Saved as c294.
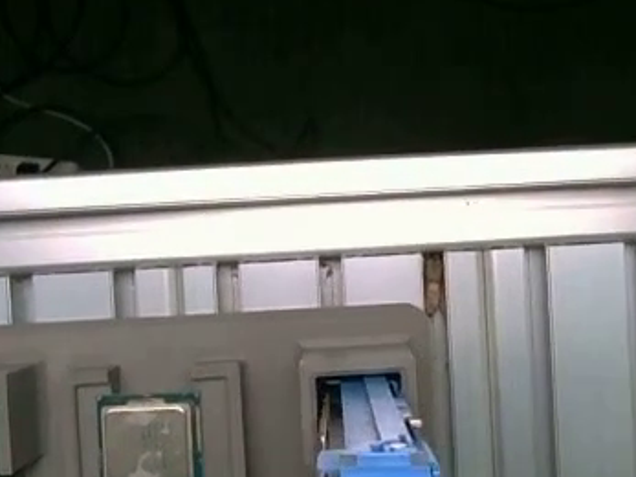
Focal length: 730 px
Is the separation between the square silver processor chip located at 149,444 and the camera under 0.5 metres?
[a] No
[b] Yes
[b] Yes
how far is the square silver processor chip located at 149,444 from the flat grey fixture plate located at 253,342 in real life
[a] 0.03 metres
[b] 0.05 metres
[b] 0.05 metres
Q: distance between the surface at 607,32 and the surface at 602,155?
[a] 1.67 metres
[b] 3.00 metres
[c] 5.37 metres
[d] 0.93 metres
[d] 0.93 metres
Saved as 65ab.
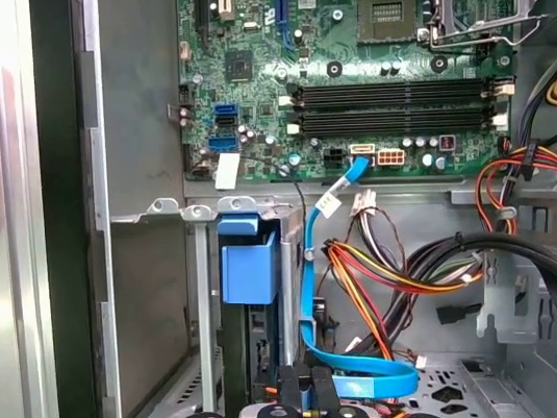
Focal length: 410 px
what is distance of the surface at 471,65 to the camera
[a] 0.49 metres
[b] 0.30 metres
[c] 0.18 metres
[b] 0.30 metres
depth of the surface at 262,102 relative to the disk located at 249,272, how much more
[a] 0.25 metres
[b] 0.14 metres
[b] 0.14 metres
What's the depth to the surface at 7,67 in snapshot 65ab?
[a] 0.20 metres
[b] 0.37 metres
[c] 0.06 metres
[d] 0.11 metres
[b] 0.37 metres
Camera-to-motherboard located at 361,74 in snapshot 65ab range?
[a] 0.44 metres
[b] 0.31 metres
[b] 0.31 metres
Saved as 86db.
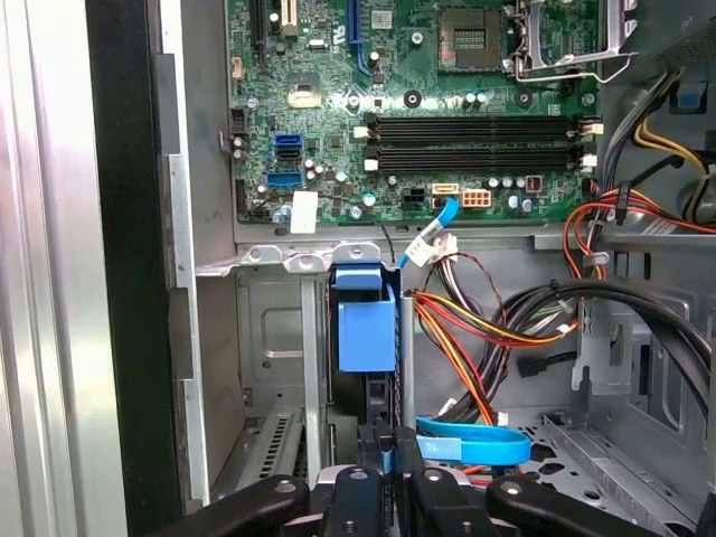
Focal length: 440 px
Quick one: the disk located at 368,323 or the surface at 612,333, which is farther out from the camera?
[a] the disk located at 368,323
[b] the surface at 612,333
[b] the surface at 612,333
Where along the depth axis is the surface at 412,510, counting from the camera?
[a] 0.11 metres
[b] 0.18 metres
[a] 0.11 metres
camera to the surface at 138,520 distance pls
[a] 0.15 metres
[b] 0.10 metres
[a] 0.15 metres
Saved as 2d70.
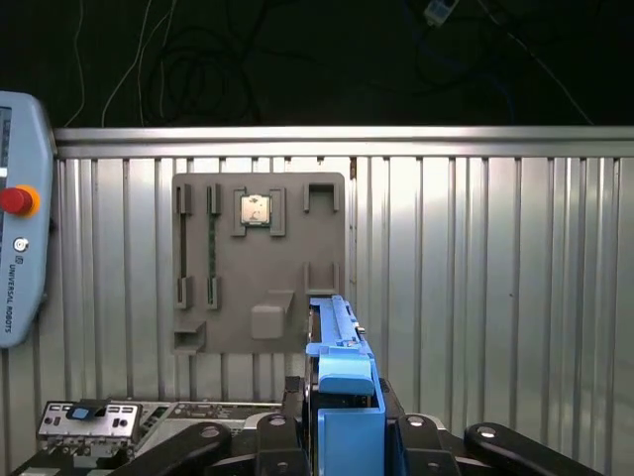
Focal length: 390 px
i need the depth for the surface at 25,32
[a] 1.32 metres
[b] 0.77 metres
[a] 1.32 metres
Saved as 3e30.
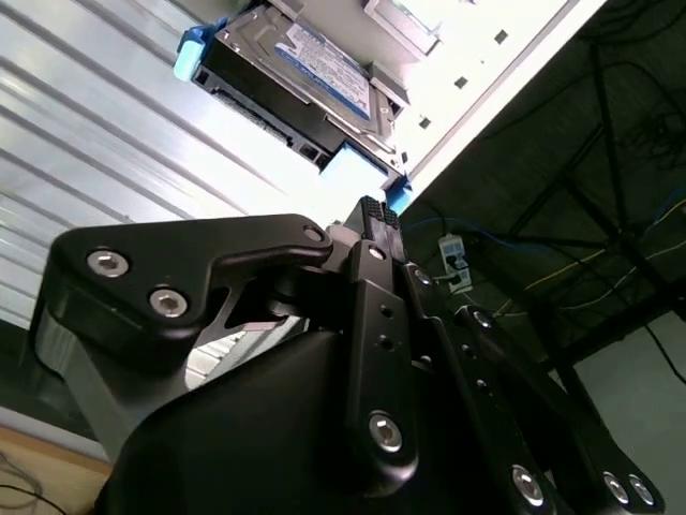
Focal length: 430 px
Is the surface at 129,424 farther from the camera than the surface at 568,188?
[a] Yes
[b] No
[b] No
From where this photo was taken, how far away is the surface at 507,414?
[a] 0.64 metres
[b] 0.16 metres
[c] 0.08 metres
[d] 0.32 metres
[c] 0.08 metres
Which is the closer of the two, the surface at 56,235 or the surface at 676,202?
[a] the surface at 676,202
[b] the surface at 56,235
[b] the surface at 56,235
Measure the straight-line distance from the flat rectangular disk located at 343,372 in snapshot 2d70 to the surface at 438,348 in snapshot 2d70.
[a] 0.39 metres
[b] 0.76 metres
[a] 0.39 metres
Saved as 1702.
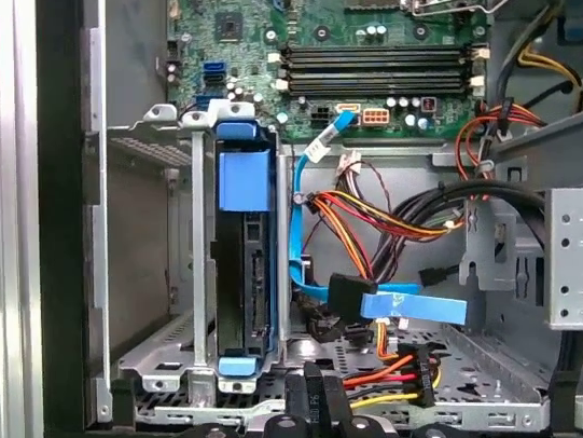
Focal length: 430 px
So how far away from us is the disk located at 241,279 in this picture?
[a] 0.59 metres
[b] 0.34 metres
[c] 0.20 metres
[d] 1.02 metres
[c] 0.20 metres
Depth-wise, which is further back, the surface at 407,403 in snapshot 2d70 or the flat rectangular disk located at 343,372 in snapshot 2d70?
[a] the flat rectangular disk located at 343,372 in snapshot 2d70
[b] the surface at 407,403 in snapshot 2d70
[b] the surface at 407,403 in snapshot 2d70
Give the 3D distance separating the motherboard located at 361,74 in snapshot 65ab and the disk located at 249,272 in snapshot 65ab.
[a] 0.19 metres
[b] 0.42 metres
[a] 0.19 metres
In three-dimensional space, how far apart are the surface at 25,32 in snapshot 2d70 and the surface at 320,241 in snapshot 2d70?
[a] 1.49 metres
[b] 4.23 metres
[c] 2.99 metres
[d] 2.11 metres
[a] 1.49 metres
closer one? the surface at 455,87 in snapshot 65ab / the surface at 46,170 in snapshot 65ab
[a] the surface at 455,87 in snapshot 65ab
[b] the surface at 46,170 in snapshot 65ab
[b] the surface at 46,170 in snapshot 65ab
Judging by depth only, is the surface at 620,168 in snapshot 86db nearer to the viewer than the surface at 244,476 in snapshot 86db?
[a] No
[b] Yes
[a] No
